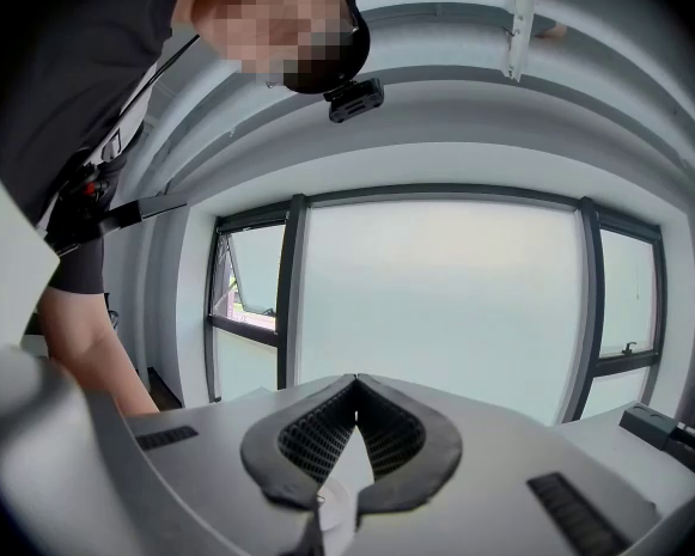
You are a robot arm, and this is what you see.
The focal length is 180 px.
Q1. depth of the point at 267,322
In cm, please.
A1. 136 centimeters

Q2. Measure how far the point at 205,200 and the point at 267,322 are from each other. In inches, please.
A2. 40 inches

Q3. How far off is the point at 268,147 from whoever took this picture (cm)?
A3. 82 centimeters

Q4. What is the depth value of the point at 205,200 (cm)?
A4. 104 centimeters

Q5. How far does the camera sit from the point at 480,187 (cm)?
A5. 69 centimeters

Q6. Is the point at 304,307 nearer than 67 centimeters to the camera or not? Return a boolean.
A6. false

